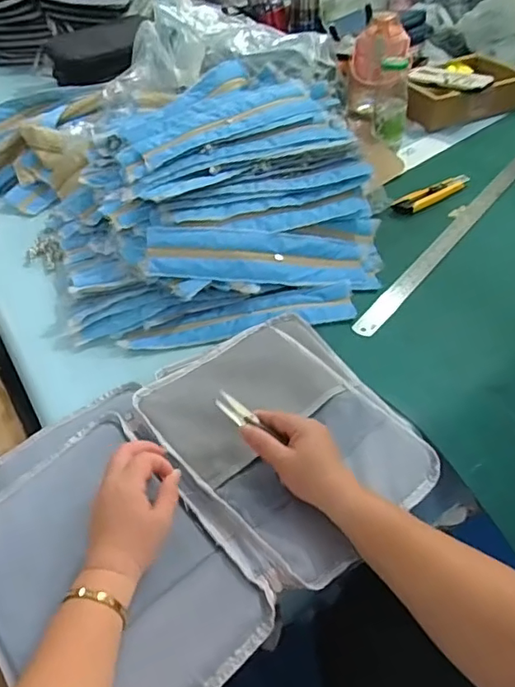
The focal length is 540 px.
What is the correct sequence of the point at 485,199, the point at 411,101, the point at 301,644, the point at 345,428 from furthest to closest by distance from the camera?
the point at 411,101 → the point at 485,199 → the point at 301,644 → the point at 345,428

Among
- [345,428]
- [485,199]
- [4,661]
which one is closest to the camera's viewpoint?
[4,661]

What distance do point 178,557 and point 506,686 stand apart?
0.933ft

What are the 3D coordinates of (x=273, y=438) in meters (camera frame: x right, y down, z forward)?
(0.016, 0.091, 0.520)

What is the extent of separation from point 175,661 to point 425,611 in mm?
216

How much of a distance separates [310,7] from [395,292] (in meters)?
0.790

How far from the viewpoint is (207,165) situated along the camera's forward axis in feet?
2.668

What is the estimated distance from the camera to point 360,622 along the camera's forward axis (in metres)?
0.704

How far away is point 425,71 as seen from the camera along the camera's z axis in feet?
4.047

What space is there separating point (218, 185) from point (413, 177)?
16.18 inches

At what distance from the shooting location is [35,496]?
0.556 meters

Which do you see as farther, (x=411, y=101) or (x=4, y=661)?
(x=411, y=101)

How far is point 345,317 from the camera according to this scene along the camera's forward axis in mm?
761

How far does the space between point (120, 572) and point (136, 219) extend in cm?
49.6

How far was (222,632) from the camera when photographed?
1.501 ft

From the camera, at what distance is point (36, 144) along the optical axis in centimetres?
101.8

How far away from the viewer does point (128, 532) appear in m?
0.465

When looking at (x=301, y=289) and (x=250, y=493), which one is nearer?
(x=250, y=493)

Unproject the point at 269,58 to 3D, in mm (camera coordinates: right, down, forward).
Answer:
(22, -519, 1021)

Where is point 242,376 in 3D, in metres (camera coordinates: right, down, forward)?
(-0.018, 0.040, 0.654)

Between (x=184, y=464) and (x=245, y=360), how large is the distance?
0.161 metres

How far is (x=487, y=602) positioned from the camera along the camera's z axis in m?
0.413

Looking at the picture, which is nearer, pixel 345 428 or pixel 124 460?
pixel 124 460
